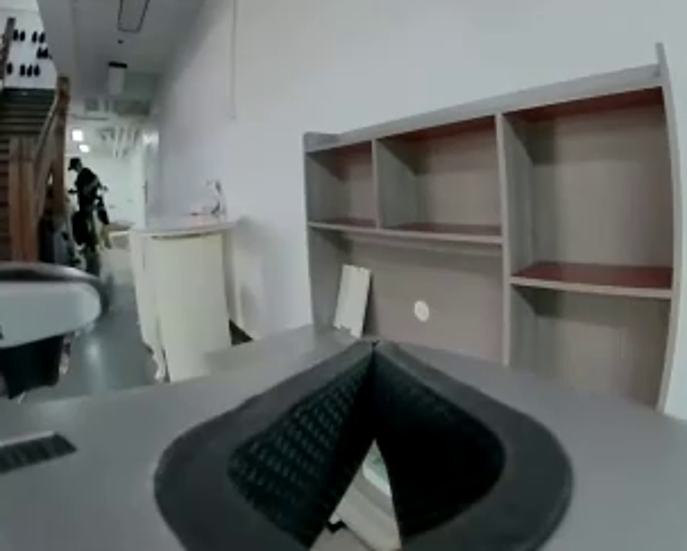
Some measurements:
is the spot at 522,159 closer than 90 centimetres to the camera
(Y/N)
Y
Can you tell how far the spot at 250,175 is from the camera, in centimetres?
161.6
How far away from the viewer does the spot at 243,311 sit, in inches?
77.5
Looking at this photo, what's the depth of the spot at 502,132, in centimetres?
48.0
